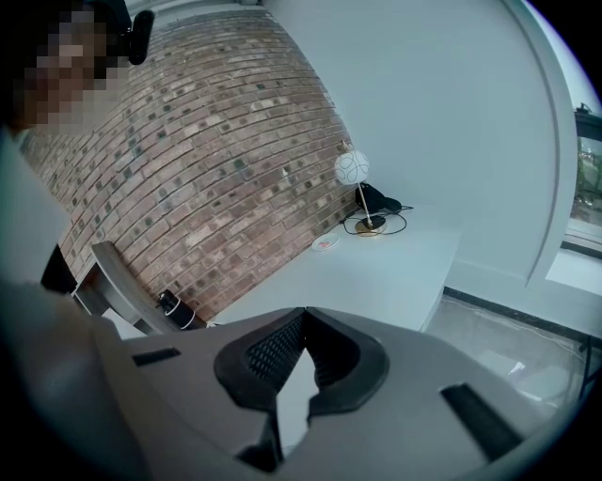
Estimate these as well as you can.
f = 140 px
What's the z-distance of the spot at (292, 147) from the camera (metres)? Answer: 0.638 m
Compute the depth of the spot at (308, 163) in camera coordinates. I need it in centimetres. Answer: 69.5 cm
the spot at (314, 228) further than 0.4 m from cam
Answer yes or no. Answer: Yes
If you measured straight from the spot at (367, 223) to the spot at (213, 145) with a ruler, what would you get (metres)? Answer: 0.770 m
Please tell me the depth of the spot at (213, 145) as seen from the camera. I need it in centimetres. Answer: 47.3 cm
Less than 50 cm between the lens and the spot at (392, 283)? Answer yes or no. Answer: Yes
